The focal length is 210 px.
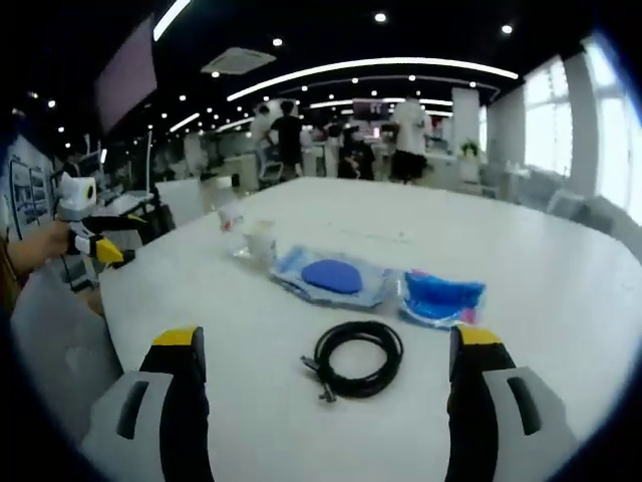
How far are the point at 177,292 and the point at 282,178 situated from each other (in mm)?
2865

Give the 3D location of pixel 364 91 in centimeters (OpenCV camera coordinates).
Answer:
(102.0, -378.8, 457.0)

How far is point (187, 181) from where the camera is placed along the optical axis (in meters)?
1.774

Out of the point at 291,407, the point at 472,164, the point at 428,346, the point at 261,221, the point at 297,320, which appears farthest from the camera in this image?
the point at 472,164

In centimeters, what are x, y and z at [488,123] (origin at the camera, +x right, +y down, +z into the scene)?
(389.9, -273.6, 344.1)

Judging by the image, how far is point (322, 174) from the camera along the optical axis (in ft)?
12.357

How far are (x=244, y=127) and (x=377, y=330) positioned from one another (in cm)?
576.0

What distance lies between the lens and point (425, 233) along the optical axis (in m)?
0.505

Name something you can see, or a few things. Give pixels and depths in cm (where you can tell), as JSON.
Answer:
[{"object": "black cable", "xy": [357, 357]}, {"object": "blue packet", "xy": [439, 299], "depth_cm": 26.9}, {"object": "blue-pad packet", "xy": [332, 277], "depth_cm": 35.4}, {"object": "bottle", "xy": [231, 217], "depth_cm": 41.3}, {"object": "cup", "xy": [262, 241], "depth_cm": 38.4}]

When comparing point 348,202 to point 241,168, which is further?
point 241,168

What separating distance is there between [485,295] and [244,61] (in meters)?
3.844

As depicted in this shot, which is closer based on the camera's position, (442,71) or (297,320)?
(297,320)

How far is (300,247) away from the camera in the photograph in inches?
16.93

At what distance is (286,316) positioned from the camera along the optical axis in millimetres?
292

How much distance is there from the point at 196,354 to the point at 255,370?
6.87 inches

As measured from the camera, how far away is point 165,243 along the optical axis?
536 mm

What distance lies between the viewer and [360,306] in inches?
11.91

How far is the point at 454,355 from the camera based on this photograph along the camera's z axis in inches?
2.79
